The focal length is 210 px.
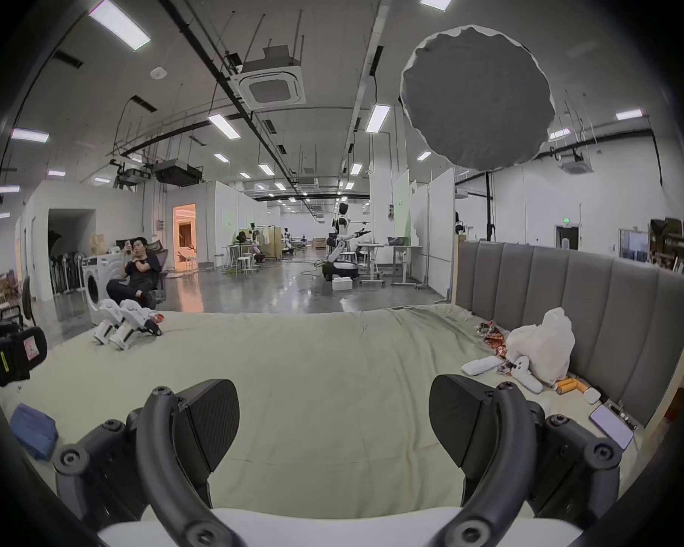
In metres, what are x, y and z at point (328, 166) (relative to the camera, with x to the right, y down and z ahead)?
(-0.481, -3.881, 7.192)

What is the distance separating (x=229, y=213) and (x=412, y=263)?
19.102 feet

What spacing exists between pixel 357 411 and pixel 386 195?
602.2 cm

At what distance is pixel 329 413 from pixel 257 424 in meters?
0.152

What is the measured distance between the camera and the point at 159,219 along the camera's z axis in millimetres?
5348

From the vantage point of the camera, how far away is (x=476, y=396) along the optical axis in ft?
0.203

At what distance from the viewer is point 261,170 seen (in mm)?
6682

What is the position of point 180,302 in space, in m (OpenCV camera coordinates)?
(-2.654, 0.467, 2.859)

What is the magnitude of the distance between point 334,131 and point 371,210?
2906 mm

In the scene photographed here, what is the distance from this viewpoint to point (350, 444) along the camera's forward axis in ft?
1.001

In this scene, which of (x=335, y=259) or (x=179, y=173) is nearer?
(x=335, y=259)

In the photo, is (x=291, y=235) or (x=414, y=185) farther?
(x=291, y=235)

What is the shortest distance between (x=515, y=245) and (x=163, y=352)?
4.442 ft

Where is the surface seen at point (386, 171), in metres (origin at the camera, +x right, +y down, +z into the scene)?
(1.278, -2.935, 5.697)

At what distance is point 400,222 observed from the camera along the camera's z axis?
4.109 m

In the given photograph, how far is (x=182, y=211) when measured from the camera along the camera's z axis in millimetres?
5712

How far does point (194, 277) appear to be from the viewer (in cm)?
487.1

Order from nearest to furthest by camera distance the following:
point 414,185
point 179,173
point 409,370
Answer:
point 409,370 < point 414,185 < point 179,173

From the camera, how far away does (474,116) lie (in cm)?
76.3

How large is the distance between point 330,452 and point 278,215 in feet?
24.096

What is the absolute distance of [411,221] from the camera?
3966 millimetres

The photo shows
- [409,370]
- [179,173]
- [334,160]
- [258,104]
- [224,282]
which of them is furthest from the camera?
[334,160]

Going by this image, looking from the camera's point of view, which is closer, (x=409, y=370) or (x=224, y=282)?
(x=409, y=370)
